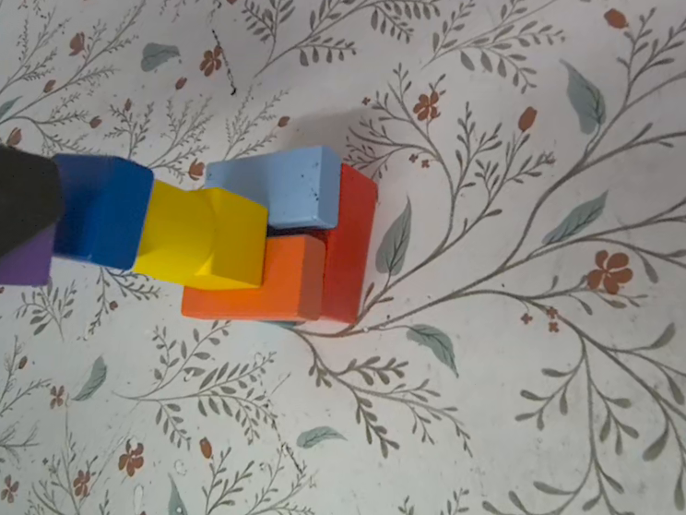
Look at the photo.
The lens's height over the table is 9.2 inches.
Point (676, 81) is 0.0 inches above the table.
